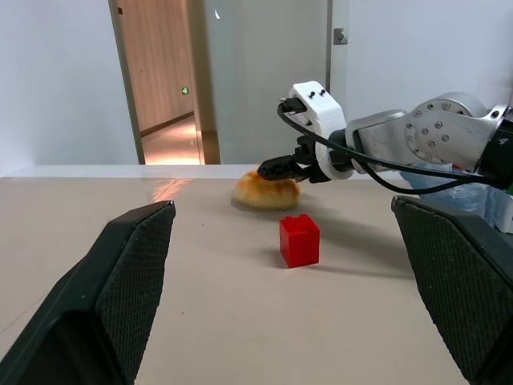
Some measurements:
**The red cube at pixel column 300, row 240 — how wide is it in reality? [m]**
~0.037m

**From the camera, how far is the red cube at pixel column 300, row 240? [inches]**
~11.4in

